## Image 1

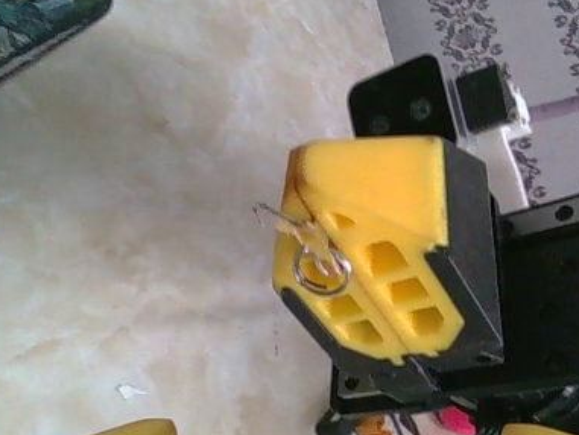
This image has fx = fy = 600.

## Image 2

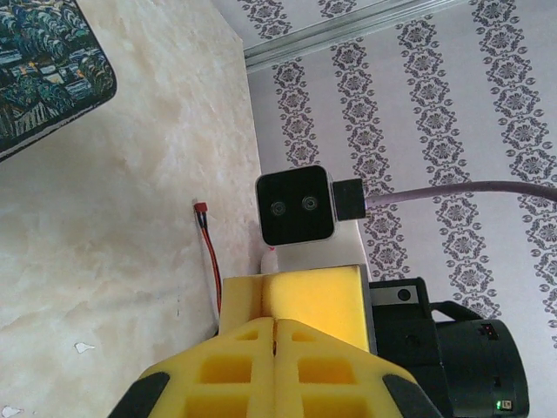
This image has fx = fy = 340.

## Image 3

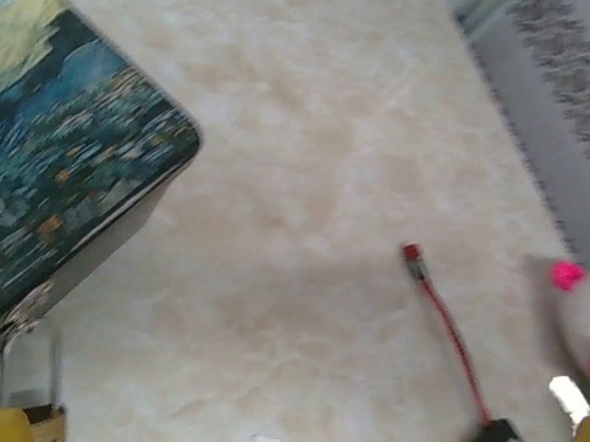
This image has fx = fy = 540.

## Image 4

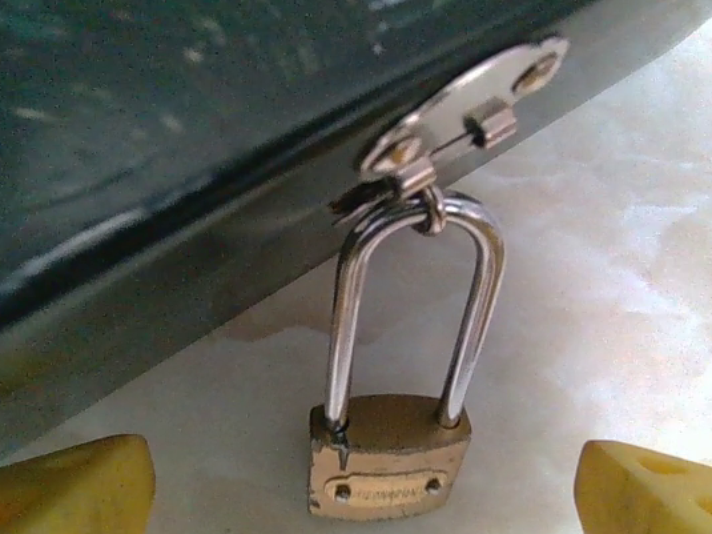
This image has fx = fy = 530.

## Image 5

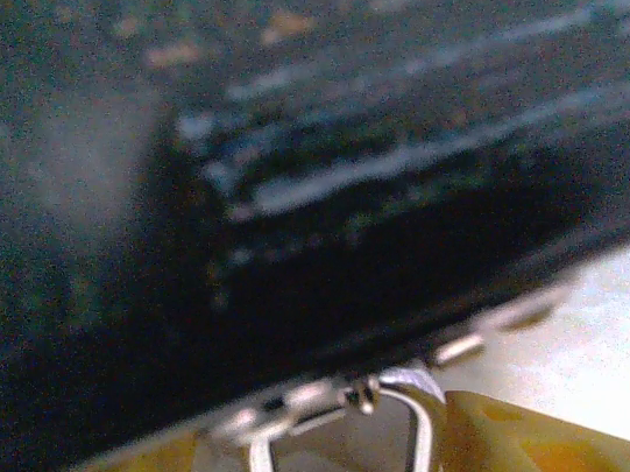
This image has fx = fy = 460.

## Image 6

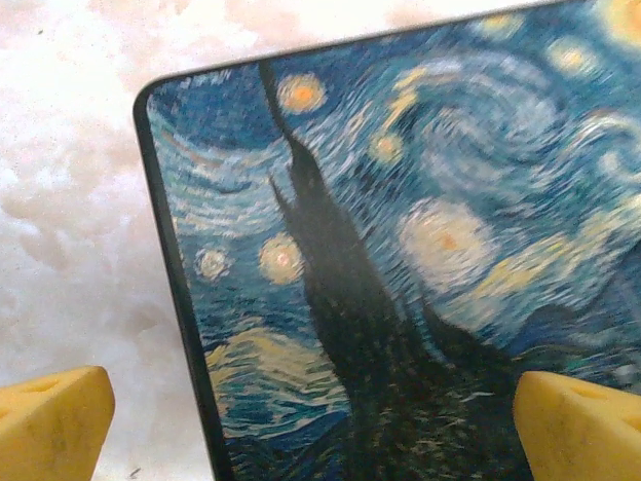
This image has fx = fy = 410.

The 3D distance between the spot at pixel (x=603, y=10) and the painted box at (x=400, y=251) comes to 14.3cm.
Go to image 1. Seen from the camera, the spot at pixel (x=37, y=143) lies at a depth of 28.9cm.
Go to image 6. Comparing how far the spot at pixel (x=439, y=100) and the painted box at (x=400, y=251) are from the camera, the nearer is the painted box at (x=400, y=251).
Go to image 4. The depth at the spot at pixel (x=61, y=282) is 4.6cm.
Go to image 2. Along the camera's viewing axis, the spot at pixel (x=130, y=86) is 33.4cm out.
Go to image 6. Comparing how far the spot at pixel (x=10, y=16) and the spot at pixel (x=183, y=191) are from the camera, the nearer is the spot at pixel (x=183, y=191).
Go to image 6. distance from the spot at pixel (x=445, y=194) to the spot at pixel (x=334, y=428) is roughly 8.2cm
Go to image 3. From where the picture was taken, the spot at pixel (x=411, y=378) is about 38.8cm away.
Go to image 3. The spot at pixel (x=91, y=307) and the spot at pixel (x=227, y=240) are 10.2cm apart.
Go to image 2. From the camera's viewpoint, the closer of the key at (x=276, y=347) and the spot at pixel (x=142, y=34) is the key at (x=276, y=347).
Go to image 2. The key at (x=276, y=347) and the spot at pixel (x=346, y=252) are 12.6cm apart.
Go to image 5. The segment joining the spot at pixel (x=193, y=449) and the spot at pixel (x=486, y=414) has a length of 5.7cm.
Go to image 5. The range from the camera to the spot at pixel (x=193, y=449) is 9.1cm.
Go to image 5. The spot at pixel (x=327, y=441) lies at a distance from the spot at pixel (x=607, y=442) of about 5.2cm.
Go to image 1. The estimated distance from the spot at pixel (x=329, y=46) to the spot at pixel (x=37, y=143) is 34.3cm.
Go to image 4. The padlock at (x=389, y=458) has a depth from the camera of 9.5cm.
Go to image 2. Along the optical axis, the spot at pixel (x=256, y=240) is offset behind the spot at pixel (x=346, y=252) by 38.7cm.
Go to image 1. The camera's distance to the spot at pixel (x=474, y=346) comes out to 15.3cm.
